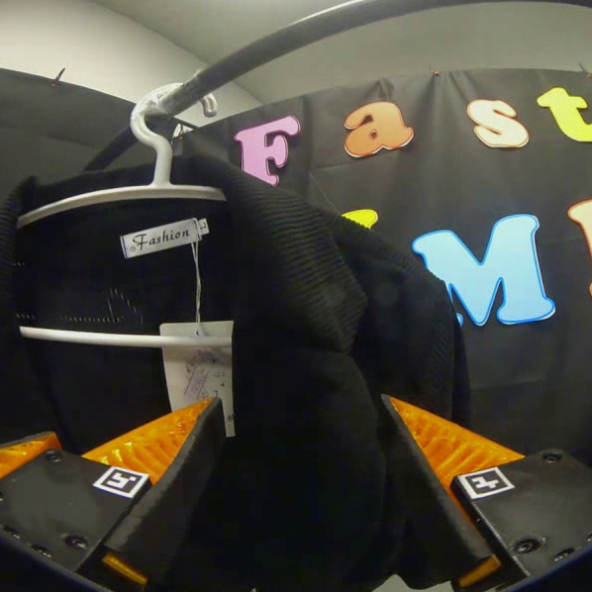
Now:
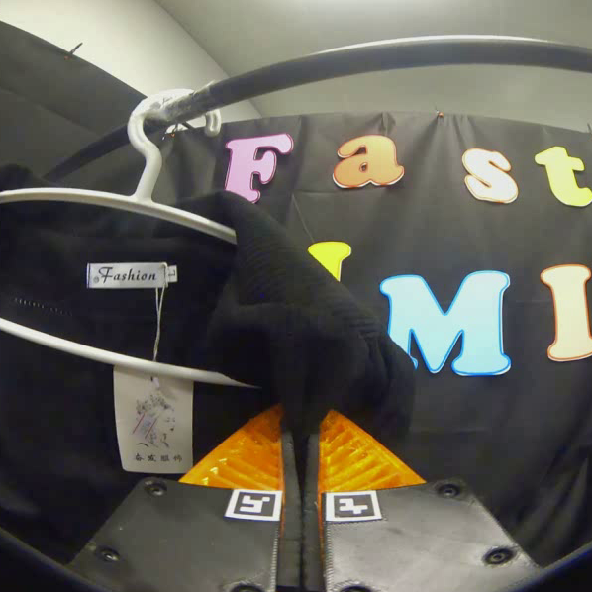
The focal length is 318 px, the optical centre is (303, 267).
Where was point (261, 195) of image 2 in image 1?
[280, 178]
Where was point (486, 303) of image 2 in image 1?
[519, 247]
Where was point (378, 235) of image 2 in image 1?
[401, 196]
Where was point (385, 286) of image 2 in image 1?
[417, 245]
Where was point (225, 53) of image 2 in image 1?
[213, 53]
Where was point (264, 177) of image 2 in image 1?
[279, 161]
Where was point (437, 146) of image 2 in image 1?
[439, 103]
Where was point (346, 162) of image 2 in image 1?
[355, 132]
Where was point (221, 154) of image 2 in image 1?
[232, 147]
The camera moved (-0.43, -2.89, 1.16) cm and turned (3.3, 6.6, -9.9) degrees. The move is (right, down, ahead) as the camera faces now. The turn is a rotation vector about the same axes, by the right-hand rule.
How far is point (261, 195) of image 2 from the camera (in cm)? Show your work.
Match in image 1: (280, 178)
Lens distortion: too large to triangulate
Depth ≈ 101.9 cm
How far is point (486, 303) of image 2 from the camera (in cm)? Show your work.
Match in image 1: (519, 247)
Lens distortion: too large to triangulate
Depth ≈ 70.9 cm
